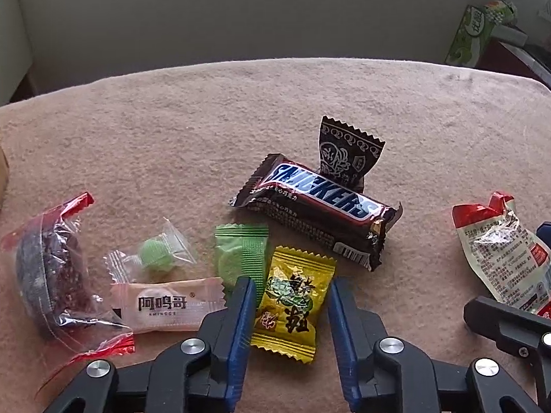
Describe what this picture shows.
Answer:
Several wrapped sweets and snacks, including a Snickers bar, lie on a pinkish fuzzy surface in front of dark gripper fingers.
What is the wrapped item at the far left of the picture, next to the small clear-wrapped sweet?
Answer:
A dark snack in clear and red plastic
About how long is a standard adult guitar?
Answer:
About one metre
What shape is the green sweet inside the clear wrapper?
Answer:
It is roughly round, like a small ball.
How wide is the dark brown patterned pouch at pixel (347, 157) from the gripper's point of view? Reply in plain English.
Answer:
Close to 2.6 centimeters.
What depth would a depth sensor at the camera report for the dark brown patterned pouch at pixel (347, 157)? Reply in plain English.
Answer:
It's about 13.9 centimeters away.
